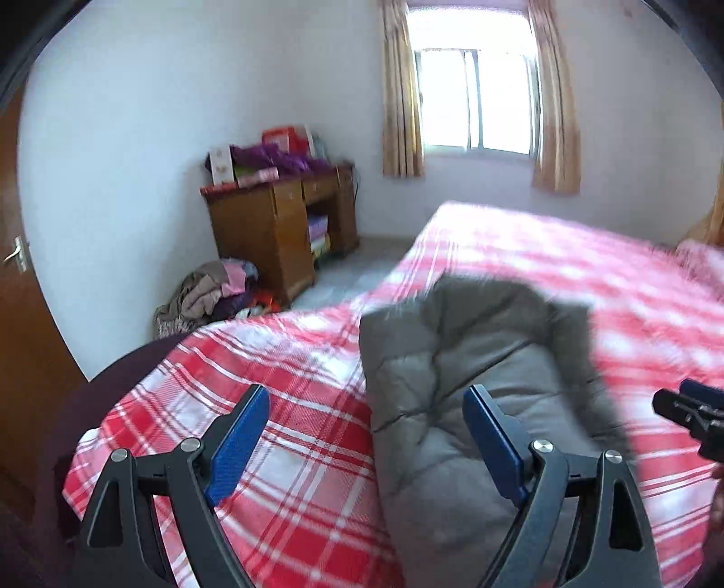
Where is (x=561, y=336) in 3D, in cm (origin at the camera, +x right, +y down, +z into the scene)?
(21.3, 2.6, 24.6)

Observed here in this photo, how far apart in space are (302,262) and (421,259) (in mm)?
1225

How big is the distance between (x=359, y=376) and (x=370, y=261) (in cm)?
200.6

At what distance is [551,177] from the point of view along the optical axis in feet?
5.292

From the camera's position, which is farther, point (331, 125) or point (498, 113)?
point (331, 125)

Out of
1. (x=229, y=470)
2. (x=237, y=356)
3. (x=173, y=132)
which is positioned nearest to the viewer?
(x=229, y=470)

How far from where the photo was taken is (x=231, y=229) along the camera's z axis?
157.9 centimetres

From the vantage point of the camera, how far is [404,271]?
646 millimetres

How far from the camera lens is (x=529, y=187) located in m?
1.810

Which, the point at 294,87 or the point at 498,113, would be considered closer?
the point at 498,113

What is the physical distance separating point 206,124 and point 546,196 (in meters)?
2.587

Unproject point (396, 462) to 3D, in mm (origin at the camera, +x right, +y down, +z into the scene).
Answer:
(25, 120, 198)

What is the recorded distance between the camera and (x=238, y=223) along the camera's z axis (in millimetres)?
1530

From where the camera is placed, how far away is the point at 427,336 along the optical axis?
283 millimetres

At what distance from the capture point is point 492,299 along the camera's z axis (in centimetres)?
28.4

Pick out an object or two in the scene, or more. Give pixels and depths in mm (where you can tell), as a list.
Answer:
- brown door (17, 271)
- grey padded coat (452, 362): 245 mm
- bed (271, 362): 368 mm
- curtained window (475, 99)
- wooden desk (271, 217): 1431 mm

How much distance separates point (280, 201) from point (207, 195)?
569mm

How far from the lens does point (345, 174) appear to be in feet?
6.835
